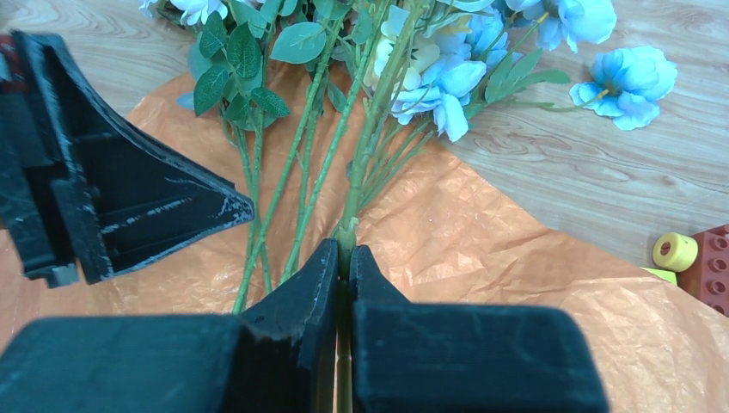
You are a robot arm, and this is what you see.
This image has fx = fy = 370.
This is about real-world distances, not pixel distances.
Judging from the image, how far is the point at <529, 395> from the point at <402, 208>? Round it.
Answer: 27 cm
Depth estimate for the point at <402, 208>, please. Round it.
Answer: 29 cm
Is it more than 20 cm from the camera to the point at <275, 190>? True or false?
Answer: true
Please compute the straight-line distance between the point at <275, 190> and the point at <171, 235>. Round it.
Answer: 12 cm
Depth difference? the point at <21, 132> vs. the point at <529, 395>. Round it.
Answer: 10 cm
